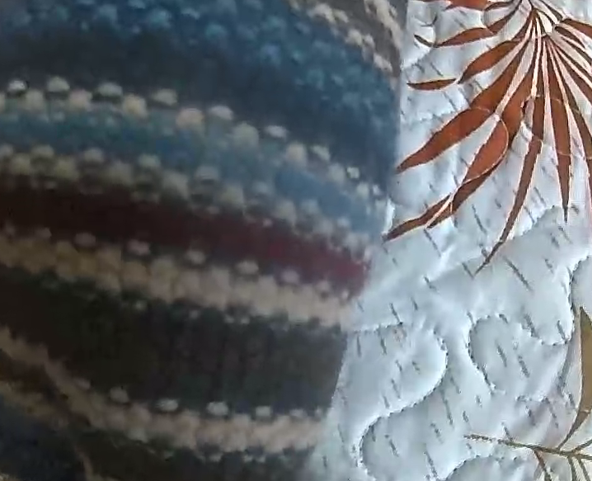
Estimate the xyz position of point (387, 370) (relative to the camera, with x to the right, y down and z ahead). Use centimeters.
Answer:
(2.3, 3.0, 11.9)

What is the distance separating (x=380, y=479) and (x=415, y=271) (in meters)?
0.052

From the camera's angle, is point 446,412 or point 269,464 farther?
point 446,412

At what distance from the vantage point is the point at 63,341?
0.255 ft

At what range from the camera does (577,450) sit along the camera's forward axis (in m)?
0.095

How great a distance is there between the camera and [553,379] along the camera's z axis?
105 mm

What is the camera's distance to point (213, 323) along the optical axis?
0.077 metres

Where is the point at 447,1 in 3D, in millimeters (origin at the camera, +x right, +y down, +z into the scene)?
(53, -81, 151)

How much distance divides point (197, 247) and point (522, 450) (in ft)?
0.278

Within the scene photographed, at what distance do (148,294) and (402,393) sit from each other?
0.225 ft

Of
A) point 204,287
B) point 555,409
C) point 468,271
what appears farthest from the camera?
point 468,271

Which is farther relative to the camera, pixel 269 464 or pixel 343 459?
pixel 343 459

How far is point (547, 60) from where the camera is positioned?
0.435 ft

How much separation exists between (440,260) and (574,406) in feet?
0.160

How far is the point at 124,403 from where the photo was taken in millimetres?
76

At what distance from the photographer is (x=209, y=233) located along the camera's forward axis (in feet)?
0.252

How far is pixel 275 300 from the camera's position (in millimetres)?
81

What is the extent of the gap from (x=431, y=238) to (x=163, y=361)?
8.0 centimetres

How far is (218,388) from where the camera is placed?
0.254 feet

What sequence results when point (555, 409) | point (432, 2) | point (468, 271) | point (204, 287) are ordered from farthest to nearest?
point (432, 2) → point (468, 271) → point (555, 409) → point (204, 287)

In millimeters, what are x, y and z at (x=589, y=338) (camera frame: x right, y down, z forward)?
(71, 18, 105)
